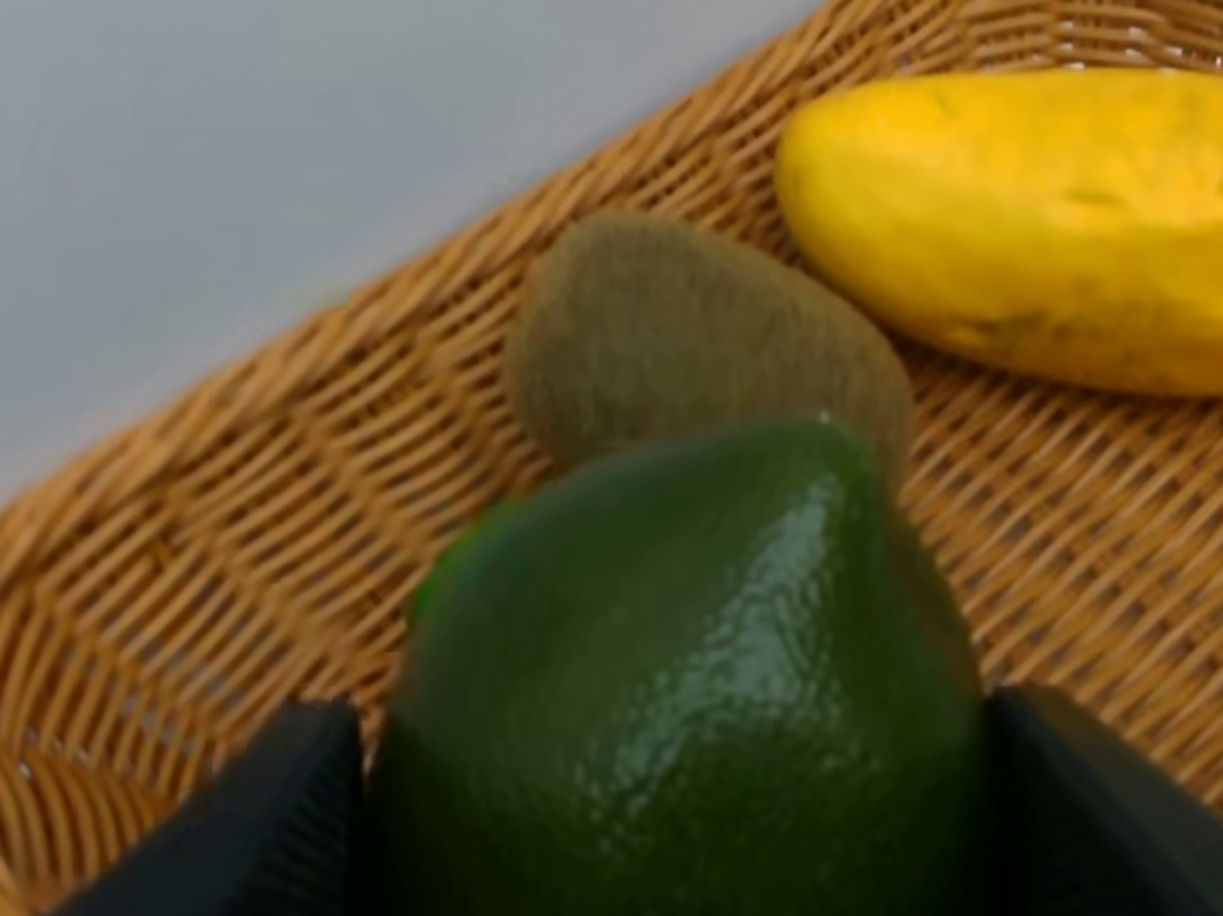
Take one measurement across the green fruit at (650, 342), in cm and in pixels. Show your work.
True size ≈ 6.5 cm
Endpoints: (511, 333), (896, 360)
Size in the image = √((896 - 511)² + (360 - 333)²) = 386 px
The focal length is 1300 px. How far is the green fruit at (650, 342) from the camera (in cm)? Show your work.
Distance from the camera = focal length × true size / size in the image = 1300 × 6.5 / 386 = 21.9 cm
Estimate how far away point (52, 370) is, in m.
0.21
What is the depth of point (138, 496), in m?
0.21
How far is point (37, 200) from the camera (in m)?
0.19
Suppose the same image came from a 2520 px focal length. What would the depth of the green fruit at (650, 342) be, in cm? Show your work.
Distance from the camera = focal length × true size / size in the image = 2520 × 6.5 / 386 = 42.4 cm
